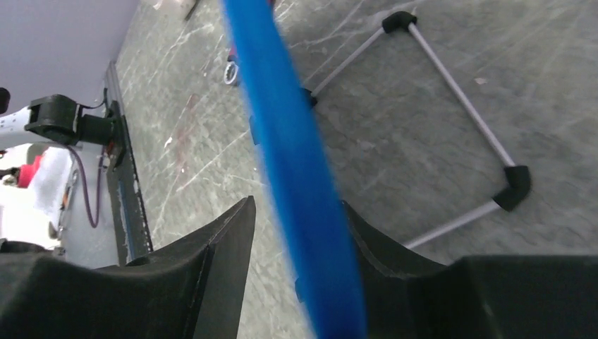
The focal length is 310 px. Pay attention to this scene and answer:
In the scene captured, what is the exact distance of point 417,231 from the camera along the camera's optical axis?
0.198m

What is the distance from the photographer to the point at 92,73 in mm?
861

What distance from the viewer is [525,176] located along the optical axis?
0.530 feet

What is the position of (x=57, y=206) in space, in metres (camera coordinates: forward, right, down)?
(1.036, -0.846, 0.132)

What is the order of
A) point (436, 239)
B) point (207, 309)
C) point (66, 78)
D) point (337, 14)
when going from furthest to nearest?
point (66, 78), point (337, 14), point (436, 239), point (207, 309)

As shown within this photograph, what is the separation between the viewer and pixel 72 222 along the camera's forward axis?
88.9 centimetres

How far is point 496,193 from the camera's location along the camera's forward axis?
170 millimetres

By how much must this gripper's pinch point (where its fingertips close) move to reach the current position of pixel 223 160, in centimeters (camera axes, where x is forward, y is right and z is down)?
(22.4, -9.3, -2.8)

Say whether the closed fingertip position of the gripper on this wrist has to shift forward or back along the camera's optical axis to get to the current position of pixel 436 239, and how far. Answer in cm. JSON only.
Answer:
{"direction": "forward", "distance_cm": 3.9}

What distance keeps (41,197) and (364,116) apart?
1.375 m

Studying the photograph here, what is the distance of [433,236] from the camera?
190 millimetres

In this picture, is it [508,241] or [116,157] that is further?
[116,157]

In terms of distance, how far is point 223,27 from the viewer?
428 mm

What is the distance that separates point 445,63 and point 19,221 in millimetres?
1640

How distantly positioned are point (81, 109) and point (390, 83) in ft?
2.263

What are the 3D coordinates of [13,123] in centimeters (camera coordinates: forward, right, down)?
(60.0, -57.7, -8.7)

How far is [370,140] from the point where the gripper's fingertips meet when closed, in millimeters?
108

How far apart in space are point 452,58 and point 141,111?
1.973ft

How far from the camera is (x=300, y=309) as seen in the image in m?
0.254

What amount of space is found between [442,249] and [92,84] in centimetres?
103.4

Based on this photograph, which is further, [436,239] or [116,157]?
[116,157]

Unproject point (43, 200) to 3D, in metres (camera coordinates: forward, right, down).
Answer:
(1.118, -0.965, 0.121)

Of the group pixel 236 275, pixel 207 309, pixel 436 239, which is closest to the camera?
pixel 207 309

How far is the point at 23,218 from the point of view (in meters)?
1.208

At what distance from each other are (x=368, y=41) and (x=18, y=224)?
1588 mm

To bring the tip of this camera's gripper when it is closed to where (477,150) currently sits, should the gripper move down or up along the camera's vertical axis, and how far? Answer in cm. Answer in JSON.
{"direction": "up", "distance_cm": 2.9}

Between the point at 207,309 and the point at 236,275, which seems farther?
the point at 236,275
